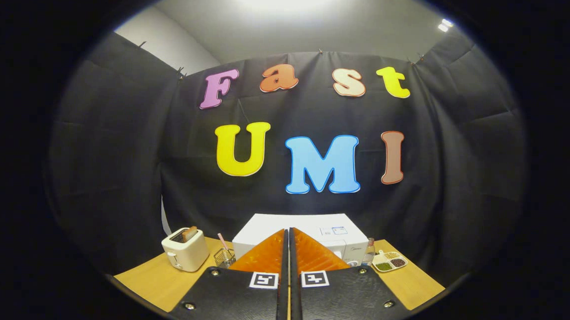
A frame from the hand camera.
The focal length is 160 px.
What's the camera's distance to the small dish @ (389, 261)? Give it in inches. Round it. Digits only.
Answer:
18
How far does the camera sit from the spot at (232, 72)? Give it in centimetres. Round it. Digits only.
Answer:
90
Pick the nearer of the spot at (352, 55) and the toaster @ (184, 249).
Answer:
toaster @ (184, 249)
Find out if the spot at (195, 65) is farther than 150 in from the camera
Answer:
no
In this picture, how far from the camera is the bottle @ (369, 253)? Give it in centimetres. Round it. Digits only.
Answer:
38
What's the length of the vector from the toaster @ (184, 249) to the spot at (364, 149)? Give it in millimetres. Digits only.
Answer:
887
